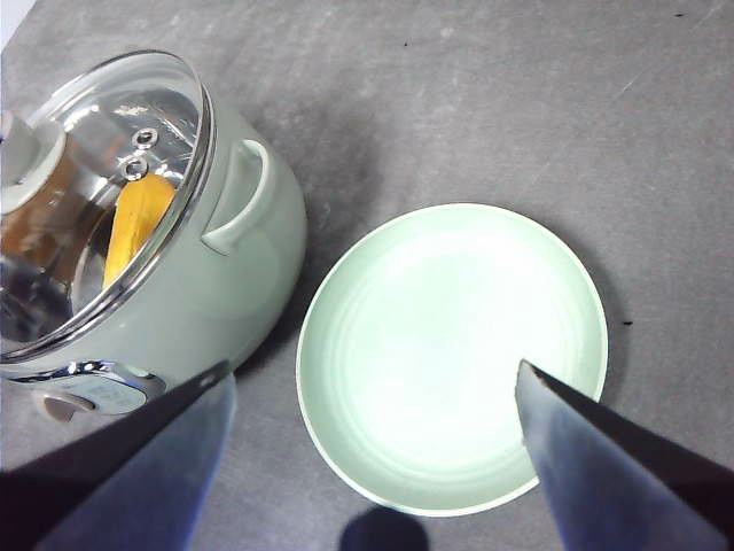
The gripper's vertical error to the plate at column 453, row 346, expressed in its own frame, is 97 mm down.
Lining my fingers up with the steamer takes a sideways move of 99 mm left.
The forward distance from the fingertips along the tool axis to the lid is 328 mm.
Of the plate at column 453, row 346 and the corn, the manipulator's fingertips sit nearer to the plate.
